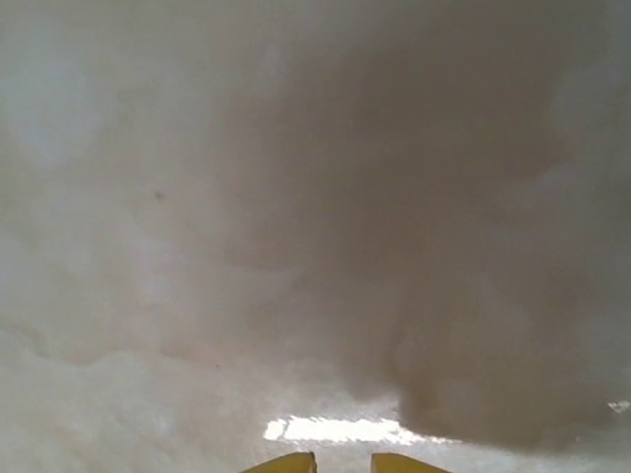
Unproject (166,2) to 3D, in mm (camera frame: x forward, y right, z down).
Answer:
(86, -22, -35)

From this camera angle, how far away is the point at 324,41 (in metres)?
0.080

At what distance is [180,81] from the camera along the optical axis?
0.295 ft

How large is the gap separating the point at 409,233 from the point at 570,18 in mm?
36

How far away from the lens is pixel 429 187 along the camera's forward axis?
81 mm

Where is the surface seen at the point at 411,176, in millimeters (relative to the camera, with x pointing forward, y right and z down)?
(82, 14, -9)

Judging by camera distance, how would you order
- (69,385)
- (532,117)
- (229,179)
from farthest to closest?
(69,385)
(229,179)
(532,117)

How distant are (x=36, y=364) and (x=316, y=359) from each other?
2.83 inches

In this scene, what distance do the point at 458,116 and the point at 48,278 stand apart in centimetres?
9.0

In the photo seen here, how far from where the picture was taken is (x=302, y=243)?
0.092 m

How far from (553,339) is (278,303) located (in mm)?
46

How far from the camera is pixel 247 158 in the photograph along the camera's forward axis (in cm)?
9.0

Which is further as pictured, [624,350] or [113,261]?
[113,261]

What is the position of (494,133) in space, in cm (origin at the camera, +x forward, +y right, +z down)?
(7.5, 2.5, -1.4)

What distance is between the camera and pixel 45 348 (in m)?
0.126

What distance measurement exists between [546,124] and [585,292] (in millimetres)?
25

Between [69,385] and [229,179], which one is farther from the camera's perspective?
[69,385]

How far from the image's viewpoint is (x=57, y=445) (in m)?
0.138

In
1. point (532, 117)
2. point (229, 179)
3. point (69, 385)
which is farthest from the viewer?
point (69, 385)

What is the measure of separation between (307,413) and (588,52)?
77mm

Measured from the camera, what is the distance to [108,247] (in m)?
0.108

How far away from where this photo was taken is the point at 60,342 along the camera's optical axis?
4.84 inches

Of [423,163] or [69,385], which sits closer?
[423,163]
